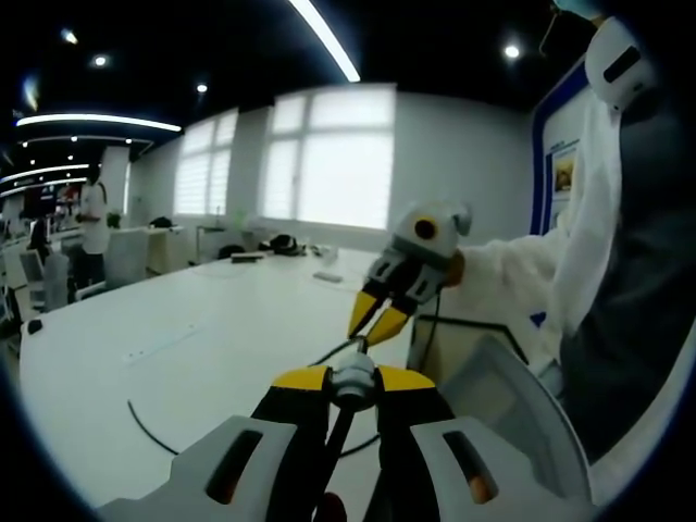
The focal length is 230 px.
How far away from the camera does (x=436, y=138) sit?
2.095 metres

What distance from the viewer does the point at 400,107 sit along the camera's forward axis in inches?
83.25

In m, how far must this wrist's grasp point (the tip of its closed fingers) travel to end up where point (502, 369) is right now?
0.209

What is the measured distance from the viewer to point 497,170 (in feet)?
6.437

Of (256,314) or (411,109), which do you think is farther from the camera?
(411,109)

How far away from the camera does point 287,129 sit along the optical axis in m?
2.523

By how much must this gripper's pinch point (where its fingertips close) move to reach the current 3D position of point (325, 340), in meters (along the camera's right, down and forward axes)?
(-0.075, 0.162, 0.503)

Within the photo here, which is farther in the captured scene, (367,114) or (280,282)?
(367,114)

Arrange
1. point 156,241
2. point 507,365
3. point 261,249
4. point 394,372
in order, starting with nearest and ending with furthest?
point 394,372
point 507,365
point 261,249
point 156,241

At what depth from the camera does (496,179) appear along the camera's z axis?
6.530 feet

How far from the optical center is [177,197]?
322.7 cm

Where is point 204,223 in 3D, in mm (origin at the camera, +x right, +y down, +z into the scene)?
(-2346, -630, 3121)

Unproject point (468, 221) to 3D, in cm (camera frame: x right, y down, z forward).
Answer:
(13.7, -4.8, 24.1)

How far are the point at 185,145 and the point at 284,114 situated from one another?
7.386 ft

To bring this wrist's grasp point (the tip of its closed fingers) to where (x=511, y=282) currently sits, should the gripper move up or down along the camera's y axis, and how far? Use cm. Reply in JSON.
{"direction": "up", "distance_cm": 2.9}

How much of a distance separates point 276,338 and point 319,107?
2.783 meters

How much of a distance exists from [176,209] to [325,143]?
3077mm

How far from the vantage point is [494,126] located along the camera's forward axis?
185.7cm

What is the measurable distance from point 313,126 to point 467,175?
1871 mm

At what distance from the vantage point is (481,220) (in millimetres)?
2135

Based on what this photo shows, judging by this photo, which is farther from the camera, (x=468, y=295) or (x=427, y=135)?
(x=427, y=135)

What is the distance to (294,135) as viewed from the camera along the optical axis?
251.7 cm

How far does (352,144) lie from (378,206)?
2.581ft

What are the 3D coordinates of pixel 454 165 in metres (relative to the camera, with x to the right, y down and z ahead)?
(1.091, -1.026, 2.108)

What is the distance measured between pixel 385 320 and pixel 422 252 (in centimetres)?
9.5

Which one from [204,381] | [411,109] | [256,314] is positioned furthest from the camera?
[411,109]

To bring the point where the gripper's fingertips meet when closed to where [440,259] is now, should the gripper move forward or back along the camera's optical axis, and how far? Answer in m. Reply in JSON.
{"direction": "forward", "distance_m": 0.135}
